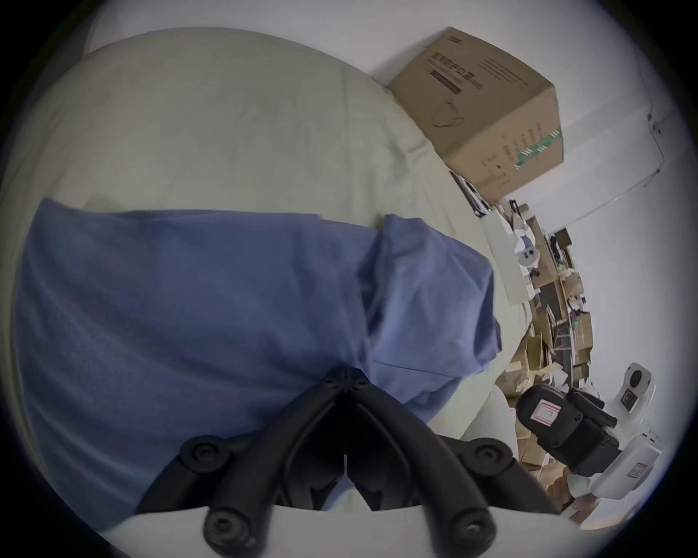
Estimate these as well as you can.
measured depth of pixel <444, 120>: 0.516 meters
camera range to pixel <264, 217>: 0.123 meters
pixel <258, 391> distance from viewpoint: 0.091 meters
